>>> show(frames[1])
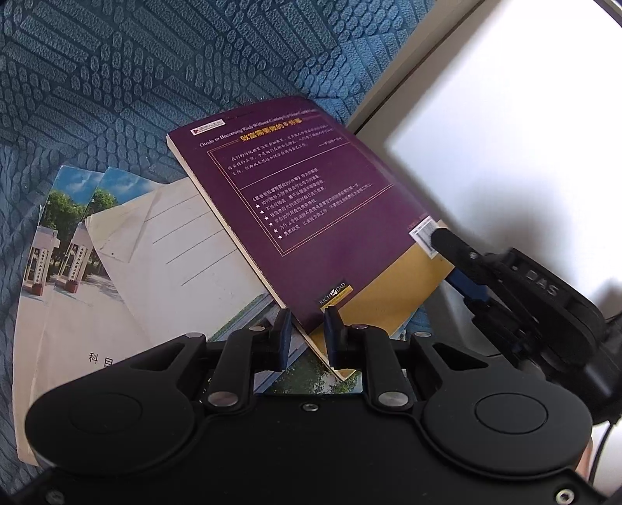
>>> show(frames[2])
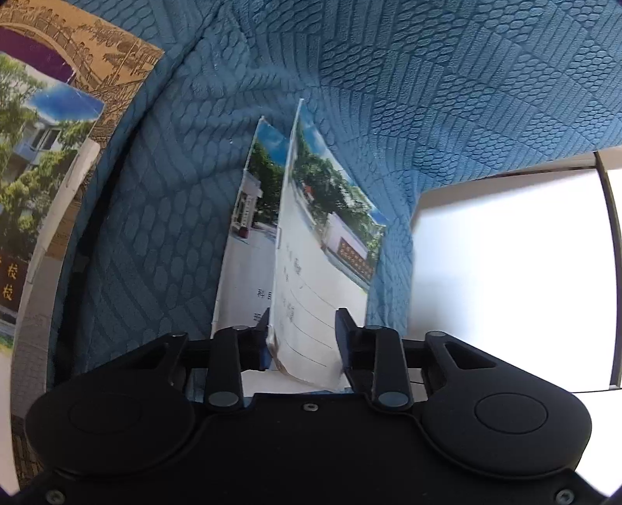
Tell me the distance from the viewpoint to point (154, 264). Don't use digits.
Twelve centimetres
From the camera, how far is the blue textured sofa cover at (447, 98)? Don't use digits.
Twenty-four centimetres
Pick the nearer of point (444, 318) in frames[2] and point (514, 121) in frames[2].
Point (514, 121) in frames[2]
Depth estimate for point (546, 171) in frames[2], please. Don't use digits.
Thirty-six centimetres
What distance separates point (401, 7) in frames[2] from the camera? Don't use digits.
Sixteen centimetres
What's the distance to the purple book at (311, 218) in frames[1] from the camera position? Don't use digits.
Twenty centimetres
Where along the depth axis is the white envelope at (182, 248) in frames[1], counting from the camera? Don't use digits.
Sixteen centimetres
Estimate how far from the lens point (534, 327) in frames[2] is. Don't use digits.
Thirty-three centimetres
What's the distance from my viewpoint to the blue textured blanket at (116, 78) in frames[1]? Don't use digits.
Fifteen centimetres
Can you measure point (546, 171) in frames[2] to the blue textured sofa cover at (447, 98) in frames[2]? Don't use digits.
Twenty-nine centimetres
